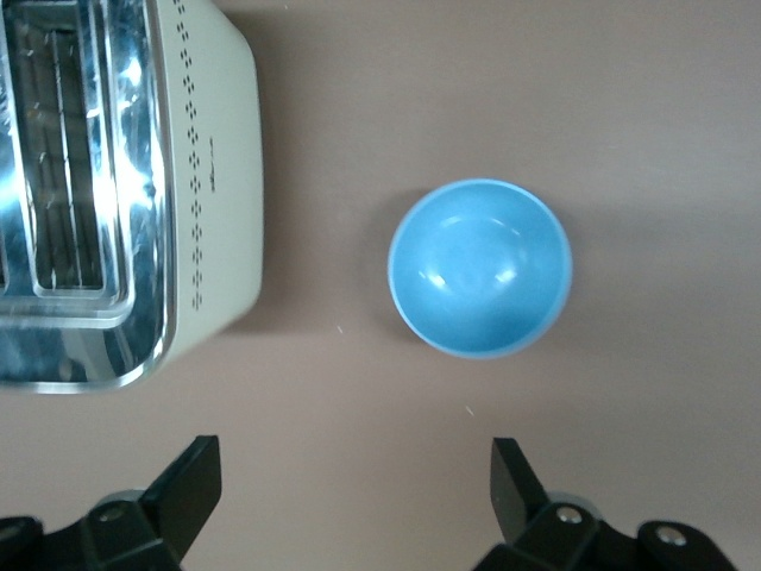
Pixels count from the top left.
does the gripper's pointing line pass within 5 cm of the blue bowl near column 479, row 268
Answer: Nope.
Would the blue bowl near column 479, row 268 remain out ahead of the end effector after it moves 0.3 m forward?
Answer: Nope.
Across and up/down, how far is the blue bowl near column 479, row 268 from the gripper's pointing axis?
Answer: 9.0 cm to the right / 6.1 cm up.
